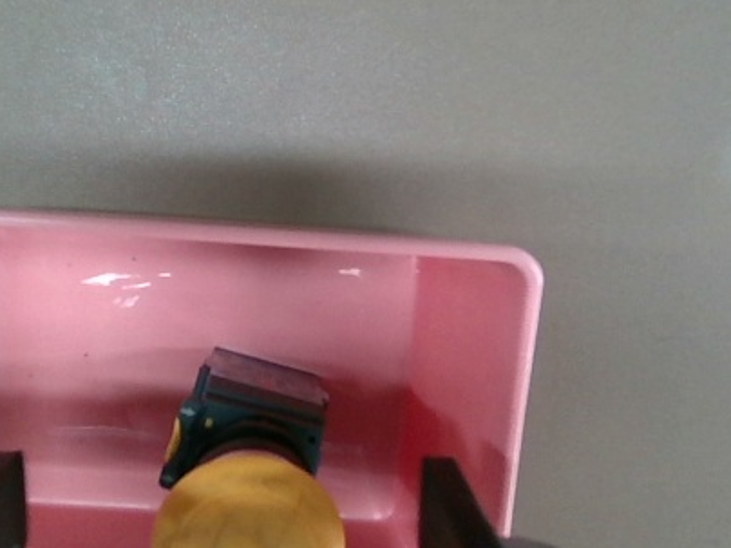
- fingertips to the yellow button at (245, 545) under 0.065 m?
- Yes
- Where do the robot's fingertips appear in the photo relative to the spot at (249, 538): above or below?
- Above
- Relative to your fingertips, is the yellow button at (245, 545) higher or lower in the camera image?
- Lower
